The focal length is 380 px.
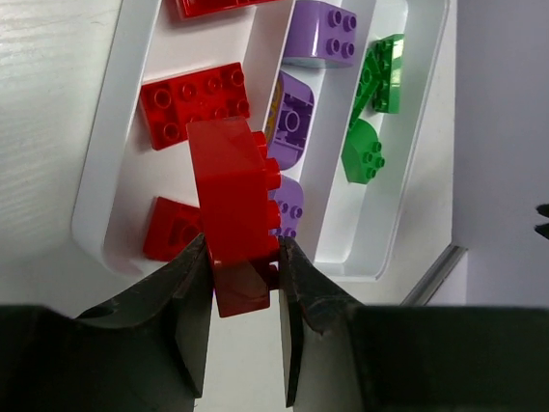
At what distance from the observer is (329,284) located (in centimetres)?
9.4

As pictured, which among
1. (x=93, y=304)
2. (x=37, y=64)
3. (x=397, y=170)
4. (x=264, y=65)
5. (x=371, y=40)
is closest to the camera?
(x=37, y=64)

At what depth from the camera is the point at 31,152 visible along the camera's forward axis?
16.2 cm

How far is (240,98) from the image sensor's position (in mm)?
212

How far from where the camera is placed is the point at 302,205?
0.894 feet

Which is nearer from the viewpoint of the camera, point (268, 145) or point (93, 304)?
point (93, 304)

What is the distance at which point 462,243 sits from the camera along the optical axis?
0.665 m

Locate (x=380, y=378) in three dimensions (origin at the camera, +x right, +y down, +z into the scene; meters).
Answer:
(0.010, 0.016, 0.034)

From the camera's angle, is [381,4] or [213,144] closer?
[213,144]

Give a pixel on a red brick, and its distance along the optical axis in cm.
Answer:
[234,198], 11.3 cm

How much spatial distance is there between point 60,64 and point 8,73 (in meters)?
0.021

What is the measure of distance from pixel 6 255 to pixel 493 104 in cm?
58.2

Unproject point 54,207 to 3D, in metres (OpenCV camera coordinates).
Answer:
(-0.104, 0.001, 0.173)

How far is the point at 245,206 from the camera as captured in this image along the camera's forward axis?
0.377 ft

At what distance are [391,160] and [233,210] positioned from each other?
0.903ft

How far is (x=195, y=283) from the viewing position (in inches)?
3.99

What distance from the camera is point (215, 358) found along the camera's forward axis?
0.274 meters

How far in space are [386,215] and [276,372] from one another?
0.172m
